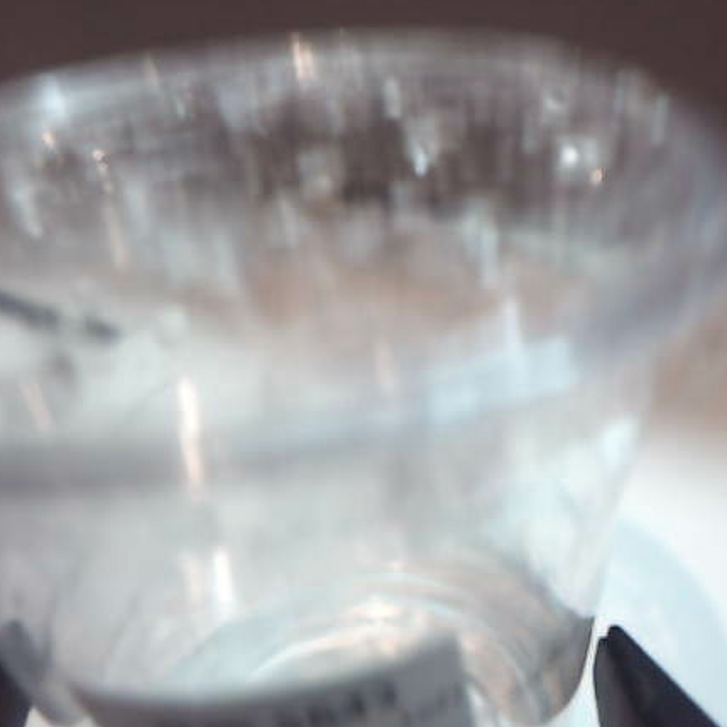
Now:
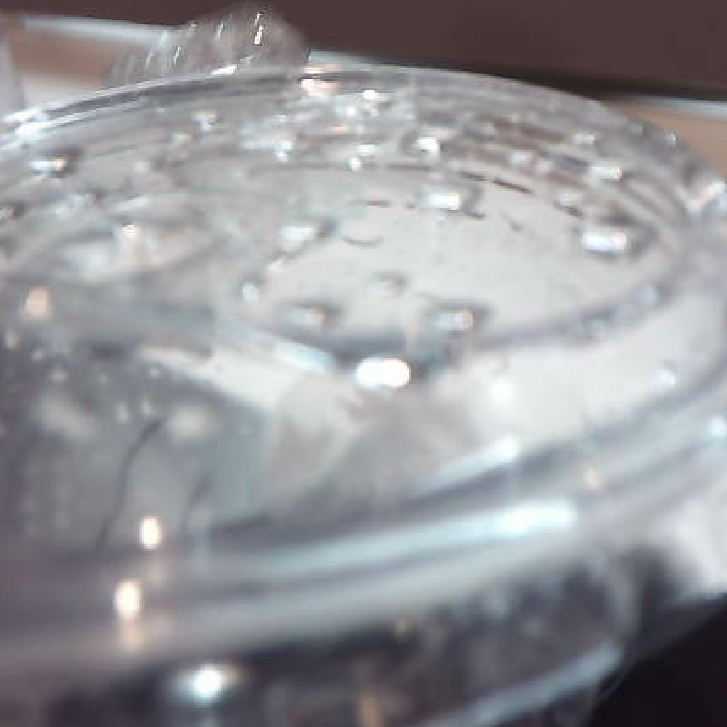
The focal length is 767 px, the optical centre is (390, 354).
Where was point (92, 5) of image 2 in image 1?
out of view
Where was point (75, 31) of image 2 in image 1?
out of view
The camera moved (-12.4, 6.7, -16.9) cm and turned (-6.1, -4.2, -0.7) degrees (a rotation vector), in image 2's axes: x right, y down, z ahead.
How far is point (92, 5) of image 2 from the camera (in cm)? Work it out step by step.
Match in image 1: out of view, so can't triangulate
Estimated depth ≈ 78.0 cm
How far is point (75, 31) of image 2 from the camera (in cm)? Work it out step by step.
Match in image 1: out of view, so can't triangulate
Estimated depth ≈ 83.7 cm
